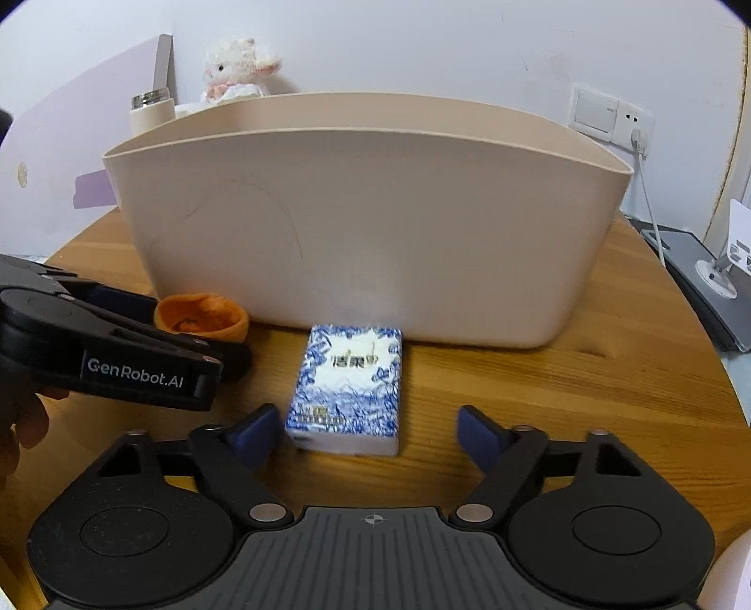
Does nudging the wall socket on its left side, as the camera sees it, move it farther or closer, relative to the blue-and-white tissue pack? farther
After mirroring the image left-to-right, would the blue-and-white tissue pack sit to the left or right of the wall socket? right
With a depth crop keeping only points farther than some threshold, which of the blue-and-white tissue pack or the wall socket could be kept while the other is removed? the wall socket
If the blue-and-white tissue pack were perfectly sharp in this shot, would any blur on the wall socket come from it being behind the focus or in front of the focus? behind the focus
